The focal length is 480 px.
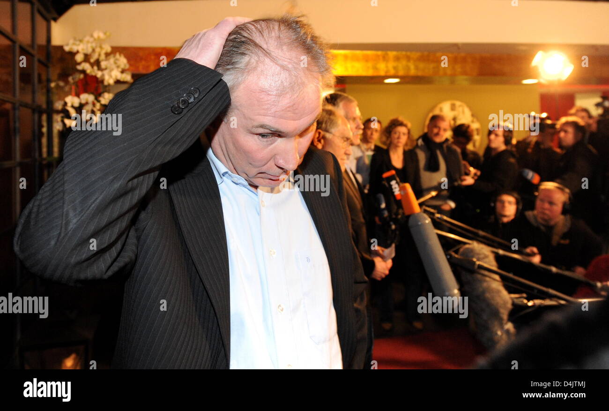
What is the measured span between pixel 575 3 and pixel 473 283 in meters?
3.54

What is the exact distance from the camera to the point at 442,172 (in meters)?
4.44

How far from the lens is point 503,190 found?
4.42 metres

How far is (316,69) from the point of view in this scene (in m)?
0.98

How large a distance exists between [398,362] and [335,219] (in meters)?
2.59

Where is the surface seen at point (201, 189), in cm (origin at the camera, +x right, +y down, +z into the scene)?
(-21, -3, 100)

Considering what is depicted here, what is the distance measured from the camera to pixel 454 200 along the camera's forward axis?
462 centimetres

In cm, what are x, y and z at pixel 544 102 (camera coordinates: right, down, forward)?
(571, -244, 1141)

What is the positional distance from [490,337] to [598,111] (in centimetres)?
954

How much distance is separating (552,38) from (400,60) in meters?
1.48

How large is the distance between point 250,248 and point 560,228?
3.20m

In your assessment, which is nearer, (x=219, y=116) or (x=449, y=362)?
(x=219, y=116)

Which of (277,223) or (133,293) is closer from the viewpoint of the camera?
(133,293)

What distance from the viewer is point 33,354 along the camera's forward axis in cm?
268

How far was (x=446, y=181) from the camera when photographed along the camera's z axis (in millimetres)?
4211

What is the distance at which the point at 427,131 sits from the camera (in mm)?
4480

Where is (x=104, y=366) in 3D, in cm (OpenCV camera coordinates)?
(-135, 108, 323)

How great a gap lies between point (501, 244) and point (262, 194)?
113 inches

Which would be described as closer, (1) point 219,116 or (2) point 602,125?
(1) point 219,116

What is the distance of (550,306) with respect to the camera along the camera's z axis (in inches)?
93.7

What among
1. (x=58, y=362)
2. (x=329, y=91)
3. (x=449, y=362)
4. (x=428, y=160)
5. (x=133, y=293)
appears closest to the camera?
(x=133, y=293)

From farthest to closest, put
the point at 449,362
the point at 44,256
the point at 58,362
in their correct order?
the point at 449,362 → the point at 58,362 → the point at 44,256

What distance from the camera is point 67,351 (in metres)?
2.75
